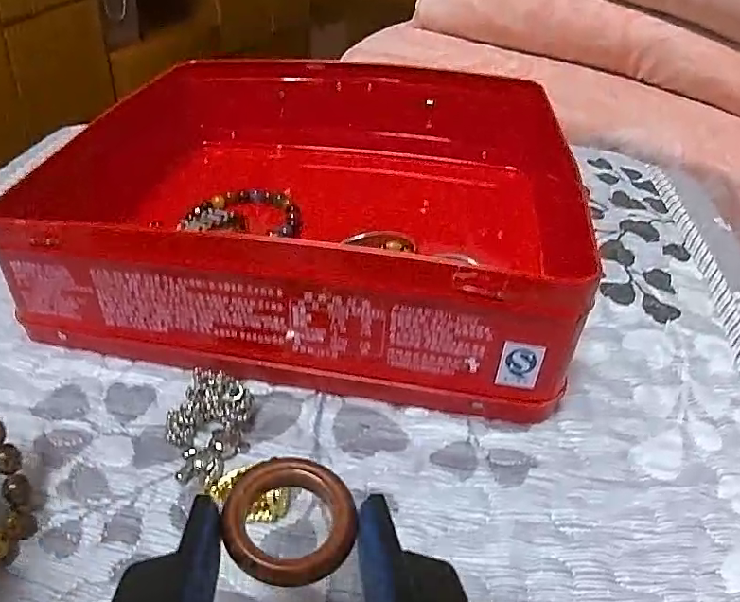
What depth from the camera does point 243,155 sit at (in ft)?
1.31

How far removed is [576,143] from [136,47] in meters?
1.61

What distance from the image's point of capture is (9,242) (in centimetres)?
20.4

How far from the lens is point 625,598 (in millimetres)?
158

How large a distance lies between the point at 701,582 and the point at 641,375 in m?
0.10

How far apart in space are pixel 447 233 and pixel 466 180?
0.07m

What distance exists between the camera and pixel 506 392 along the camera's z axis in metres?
0.21

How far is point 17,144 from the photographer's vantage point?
145.6 centimetres

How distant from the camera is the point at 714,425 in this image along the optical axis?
217 mm

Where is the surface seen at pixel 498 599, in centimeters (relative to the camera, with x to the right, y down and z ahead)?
(4.2, 9.0, 15.9)

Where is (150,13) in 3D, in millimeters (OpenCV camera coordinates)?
(-799, -1146, 1953)

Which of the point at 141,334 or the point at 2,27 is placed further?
the point at 2,27

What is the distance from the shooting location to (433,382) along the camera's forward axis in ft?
0.69

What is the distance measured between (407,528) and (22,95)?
1737 mm

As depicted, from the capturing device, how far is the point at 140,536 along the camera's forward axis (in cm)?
16.8

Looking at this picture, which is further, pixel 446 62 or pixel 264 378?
pixel 446 62
